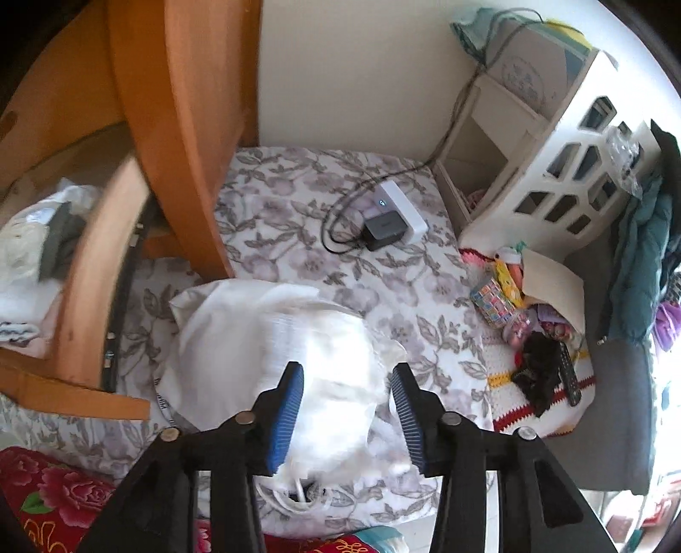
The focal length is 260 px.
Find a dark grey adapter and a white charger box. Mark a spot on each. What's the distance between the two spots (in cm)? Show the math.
Dark grey adapter: at (381, 232), depth ≈ 39.2 cm
White charger box: at (402, 209), depth ≈ 41.0 cm
Difference in the image plane ≈ 6.1 cm
Depth difference = 41.0 - 39.2 = 1.8 cm
Total distance = √(difference in the image plane² + depth difference²) = √(6.1² + 1.8²) = 6.4 cm
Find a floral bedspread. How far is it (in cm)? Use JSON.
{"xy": [383, 272], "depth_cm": 40.7}
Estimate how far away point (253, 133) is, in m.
0.471
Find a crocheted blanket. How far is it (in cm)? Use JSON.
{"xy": [515, 409], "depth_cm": 35.8}
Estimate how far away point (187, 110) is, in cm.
13.2
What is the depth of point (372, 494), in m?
0.271
